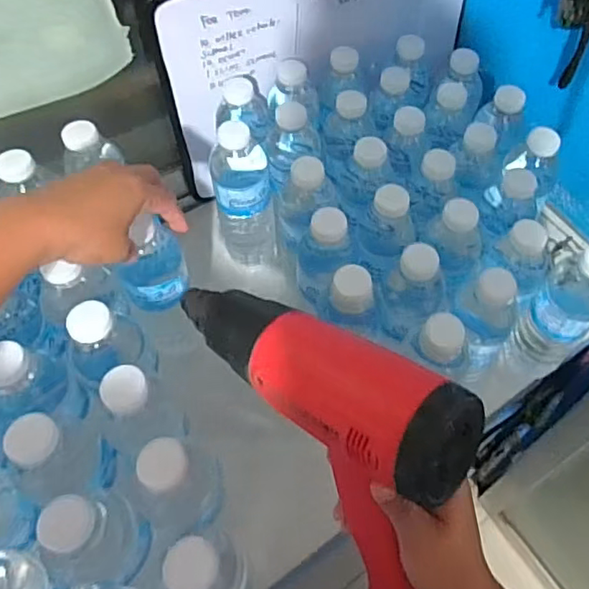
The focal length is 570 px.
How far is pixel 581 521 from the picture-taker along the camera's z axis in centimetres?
129.0

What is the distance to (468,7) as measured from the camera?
2.252 ft

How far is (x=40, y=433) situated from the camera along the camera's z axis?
0.42m

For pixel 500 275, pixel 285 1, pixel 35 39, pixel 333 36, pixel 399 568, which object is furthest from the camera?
pixel 333 36

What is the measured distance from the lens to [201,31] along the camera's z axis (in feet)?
1.81

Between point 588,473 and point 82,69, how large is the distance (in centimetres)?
131.1

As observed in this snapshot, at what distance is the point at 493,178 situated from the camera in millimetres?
567

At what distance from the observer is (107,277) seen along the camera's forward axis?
527 mm

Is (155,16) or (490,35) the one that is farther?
(490,35)

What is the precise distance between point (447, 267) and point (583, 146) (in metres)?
0.26

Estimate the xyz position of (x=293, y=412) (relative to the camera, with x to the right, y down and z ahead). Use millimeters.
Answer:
(1, 74, 385)

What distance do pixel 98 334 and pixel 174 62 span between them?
0.940ft

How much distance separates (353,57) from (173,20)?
7.66 inches

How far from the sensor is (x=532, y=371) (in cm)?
63.7

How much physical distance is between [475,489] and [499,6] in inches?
45.33

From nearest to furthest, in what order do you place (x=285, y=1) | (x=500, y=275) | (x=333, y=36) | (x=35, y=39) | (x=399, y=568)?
(x=399, y=568) < (x=500, y=275) < (x=35, y=39) < (x=285, y=1) < (x=333, y=36)

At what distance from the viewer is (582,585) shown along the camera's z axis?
1.26m

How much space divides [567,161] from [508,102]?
0.15 m

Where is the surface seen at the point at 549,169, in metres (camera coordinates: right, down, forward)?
(0.261, -0.127, 0.552)

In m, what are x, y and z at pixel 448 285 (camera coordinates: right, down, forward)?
(0.151, -0.010, 0.548)

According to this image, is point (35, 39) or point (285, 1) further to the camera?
point (285, 1)

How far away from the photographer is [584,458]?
130.6cm

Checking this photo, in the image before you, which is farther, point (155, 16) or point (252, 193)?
point (252, 193)
